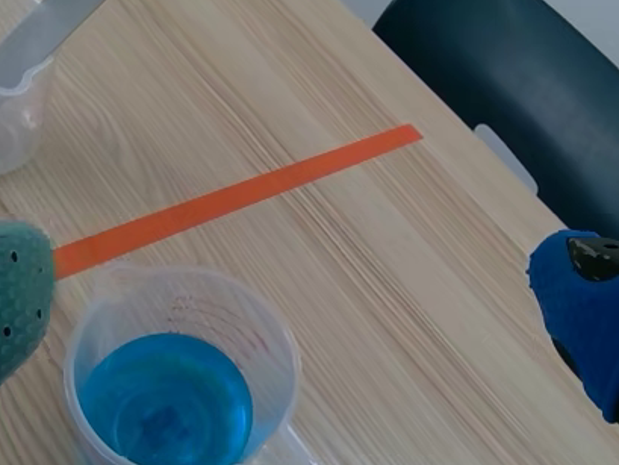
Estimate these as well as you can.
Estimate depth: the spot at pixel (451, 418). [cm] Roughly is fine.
It's roughly 36 cm from the lens.
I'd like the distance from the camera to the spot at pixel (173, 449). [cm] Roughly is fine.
I'd say 29 cm.
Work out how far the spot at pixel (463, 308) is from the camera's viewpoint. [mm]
Maybe 420 mm.
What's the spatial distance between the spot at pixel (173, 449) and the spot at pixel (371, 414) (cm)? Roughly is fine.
It's about 12 cm.
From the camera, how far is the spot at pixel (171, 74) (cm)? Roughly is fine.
About 47 cm from the camera.
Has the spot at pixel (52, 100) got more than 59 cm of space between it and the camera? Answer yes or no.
no
